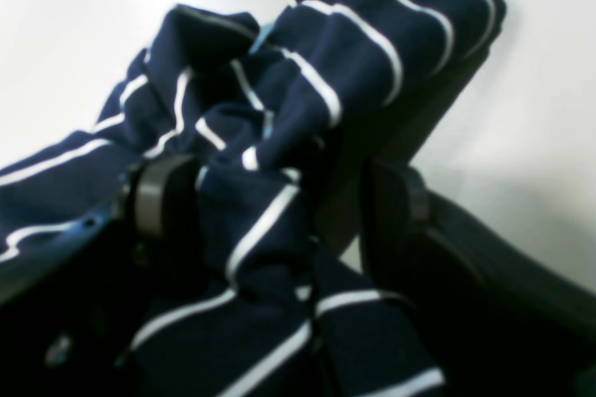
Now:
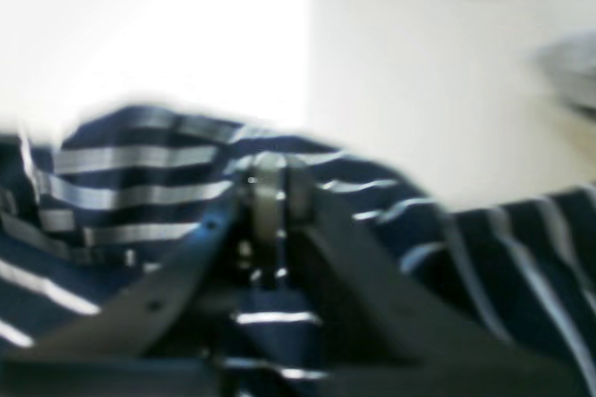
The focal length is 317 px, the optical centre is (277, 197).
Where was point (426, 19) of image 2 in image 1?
out of view
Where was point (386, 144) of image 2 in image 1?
out of view
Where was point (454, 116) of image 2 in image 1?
out of view
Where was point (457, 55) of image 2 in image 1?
out of view
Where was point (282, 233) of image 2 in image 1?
moved
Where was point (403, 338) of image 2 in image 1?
on the gripper
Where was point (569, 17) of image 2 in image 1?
out of view
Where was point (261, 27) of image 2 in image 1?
out of view
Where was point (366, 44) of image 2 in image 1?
out of view
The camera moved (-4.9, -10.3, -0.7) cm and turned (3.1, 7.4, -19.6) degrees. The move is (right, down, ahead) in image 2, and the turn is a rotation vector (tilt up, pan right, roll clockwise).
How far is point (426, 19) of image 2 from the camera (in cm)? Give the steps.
Same point in image 1: out of view, so can't triangulate
Depth by eye ~ 24.1 cm
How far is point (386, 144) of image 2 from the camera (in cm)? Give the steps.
Same point in image 1: out of view, so can't triangulate
Depth by eye ~ 20.9 cm
